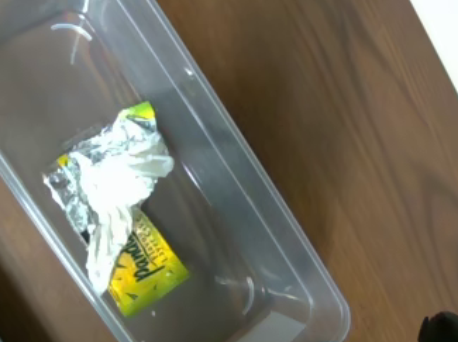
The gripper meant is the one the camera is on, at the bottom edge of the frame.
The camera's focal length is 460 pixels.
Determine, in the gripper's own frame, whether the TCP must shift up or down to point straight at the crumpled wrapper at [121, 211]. Down.
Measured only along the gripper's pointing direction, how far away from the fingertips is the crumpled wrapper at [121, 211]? 201 millimetres.
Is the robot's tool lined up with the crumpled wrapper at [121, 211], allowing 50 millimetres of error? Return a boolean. False
